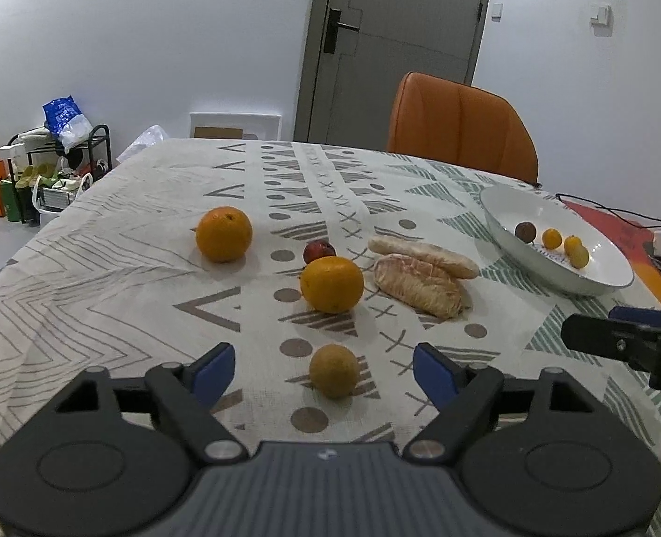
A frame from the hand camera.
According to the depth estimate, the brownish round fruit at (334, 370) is 16.2 cm from the camera.
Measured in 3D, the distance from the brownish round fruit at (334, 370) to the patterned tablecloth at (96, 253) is 20.4 cm.
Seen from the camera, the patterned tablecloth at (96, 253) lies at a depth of 22.6 cm.
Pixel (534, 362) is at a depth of 20.6 cm.
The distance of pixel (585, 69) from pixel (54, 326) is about 145.6 cm.
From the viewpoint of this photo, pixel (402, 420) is 16.2 cm away.
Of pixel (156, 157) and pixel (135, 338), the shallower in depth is pixel (135, 338).
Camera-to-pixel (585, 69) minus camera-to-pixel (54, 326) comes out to 65.9 cm.
